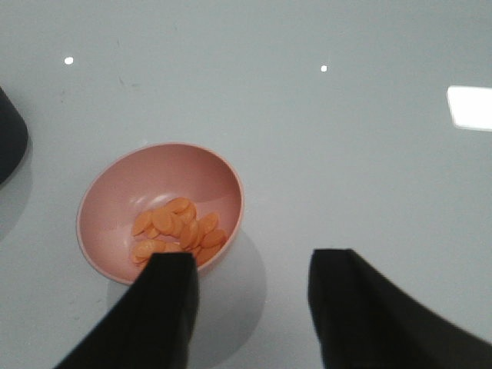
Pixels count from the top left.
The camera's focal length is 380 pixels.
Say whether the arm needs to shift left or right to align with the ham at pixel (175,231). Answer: left
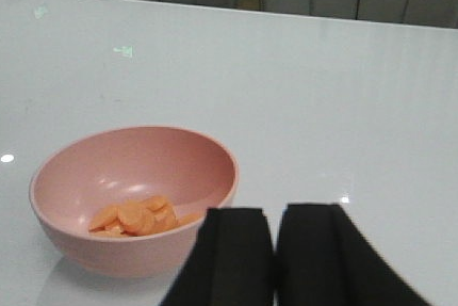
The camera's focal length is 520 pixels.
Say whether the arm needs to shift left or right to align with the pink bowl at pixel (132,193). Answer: left
